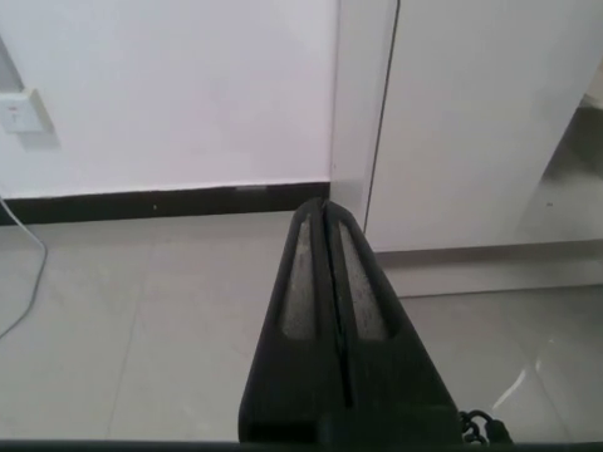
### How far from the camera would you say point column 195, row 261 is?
0.872 meters or so.

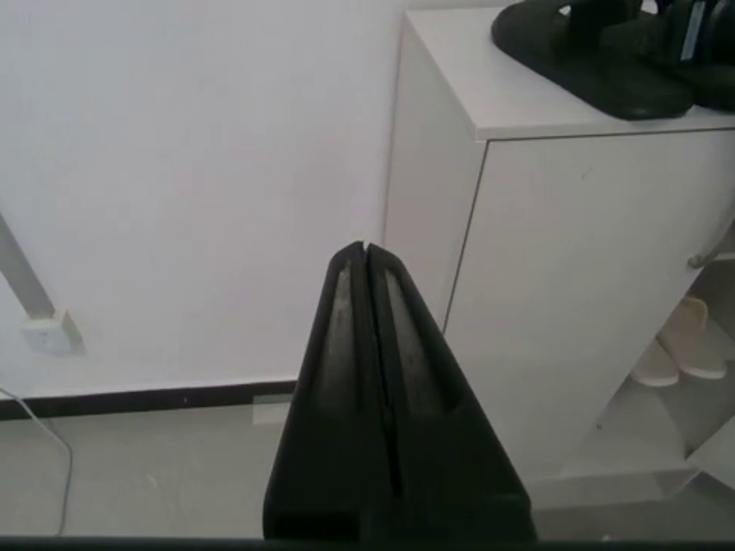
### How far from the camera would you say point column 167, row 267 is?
0.814 meters or so.

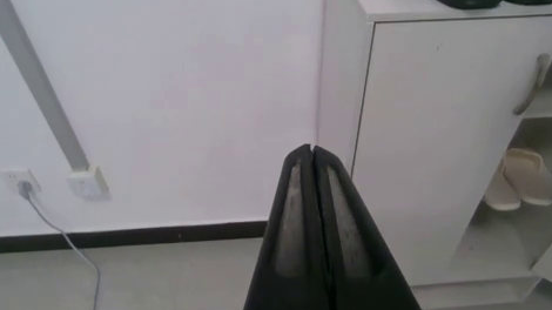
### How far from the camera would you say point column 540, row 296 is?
1.065 meters or so.

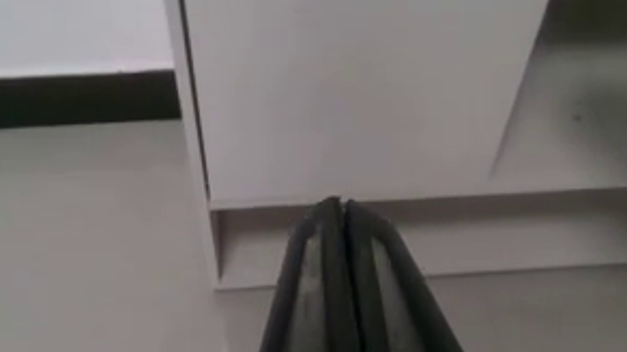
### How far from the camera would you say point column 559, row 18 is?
0.828 meters or so.

